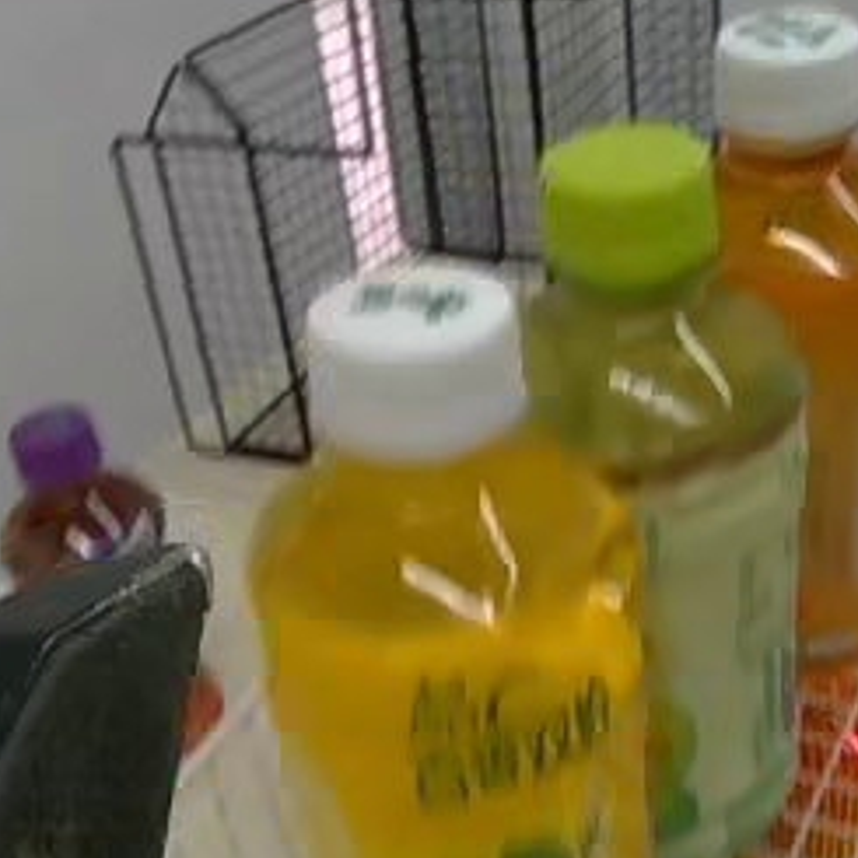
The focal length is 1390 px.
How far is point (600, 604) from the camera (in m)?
0.199
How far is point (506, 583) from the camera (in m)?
0.193
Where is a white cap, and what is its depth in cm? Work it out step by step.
Pixel: (414, 344)
Opposite edges: (309, 362), (520, 362)
Size in pixels = 520 − 309 = 211 px
True size ≈ 3.0 cm
Depth = focal length × true size / size in pixels = 1390 × 3.0 / 211 = 19.8 cm
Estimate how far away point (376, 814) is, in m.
0.205
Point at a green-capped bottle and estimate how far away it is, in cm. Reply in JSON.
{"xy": [667, 372], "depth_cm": 23.6}
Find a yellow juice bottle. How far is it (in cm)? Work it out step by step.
Pixel: (446, 565)
Opposite edges: (270, 708), (641, 687)
Size in pixels = √((641 − 270)² + (708 − 687)²) = 372 px
True size ≈ 5.6 cm
Depth = focal length × true size / size in pixels = 1390 × 5.6 / 372 = 20.9 cm
